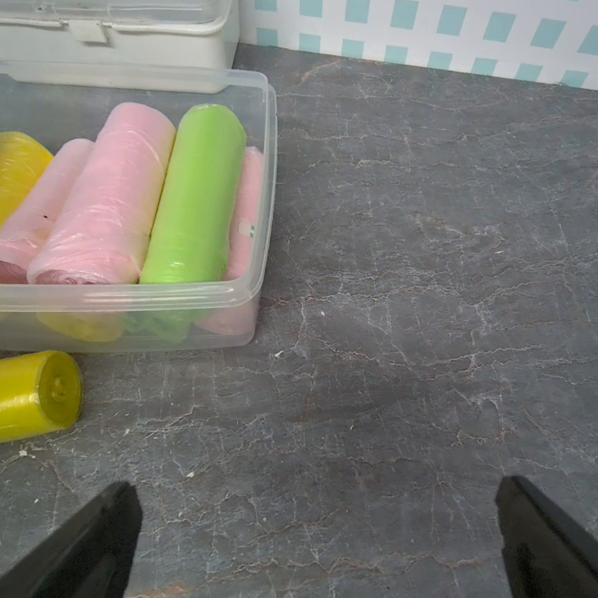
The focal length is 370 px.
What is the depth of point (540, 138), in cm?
43.2
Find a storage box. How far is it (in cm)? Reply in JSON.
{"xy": [53, 100], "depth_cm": 31.8}
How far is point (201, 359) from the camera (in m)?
0.28
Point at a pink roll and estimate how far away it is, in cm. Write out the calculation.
Position in the image: (93, 249)
Opposite edges: (73, 186), (151, 226)
Span in pixels = sqrt((151 - 73)**2 + (226 - 186)**2) = 88 px
Real span ~ 5.5 cm
Depth = focal length * real span / span in pixels = 370 * 5.5 / 88 = 23.1 cm
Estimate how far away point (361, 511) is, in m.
0.24
